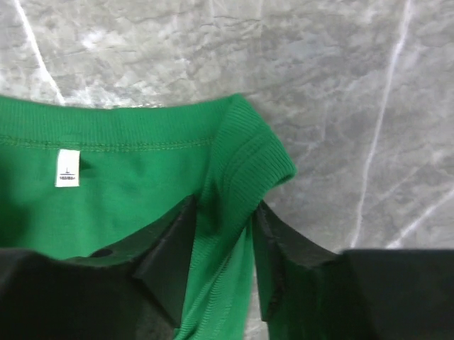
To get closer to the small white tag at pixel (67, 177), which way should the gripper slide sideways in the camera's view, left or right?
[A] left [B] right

[A] left

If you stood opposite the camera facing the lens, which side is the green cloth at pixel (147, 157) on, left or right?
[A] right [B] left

[A] right

